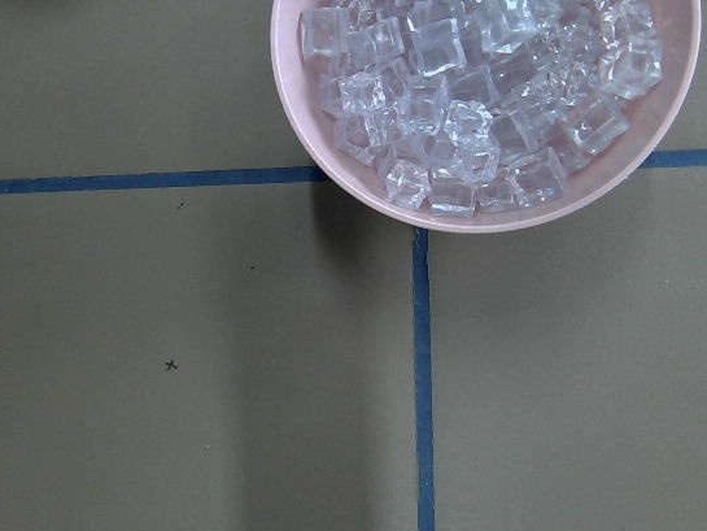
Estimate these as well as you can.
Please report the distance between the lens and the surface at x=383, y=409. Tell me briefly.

About 38.6 centimeters.

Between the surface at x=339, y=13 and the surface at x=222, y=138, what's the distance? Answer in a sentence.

It's about 12.1 centimeters.

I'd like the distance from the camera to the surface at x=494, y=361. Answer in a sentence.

It's roughly 37.9 centimeters from the lens.

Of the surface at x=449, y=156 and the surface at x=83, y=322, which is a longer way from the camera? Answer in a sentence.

The surface at x=83, y=322 sits farther back.

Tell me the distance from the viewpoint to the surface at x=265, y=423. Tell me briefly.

Roughly 39.5 centimeters from the viewpoint.

